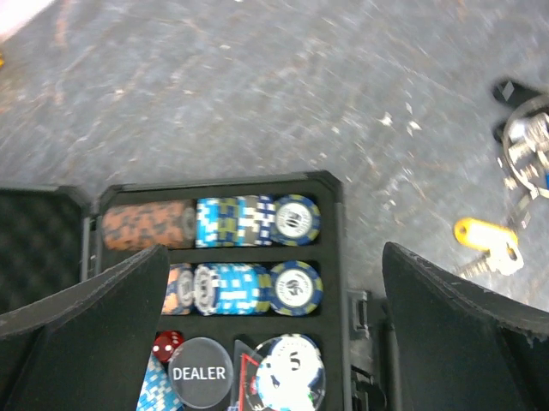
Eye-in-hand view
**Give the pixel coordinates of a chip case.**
(218, 192)

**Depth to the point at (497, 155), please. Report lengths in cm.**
Approx. 31.1 cm

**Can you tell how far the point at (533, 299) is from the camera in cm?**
Approx. 29.0 cm

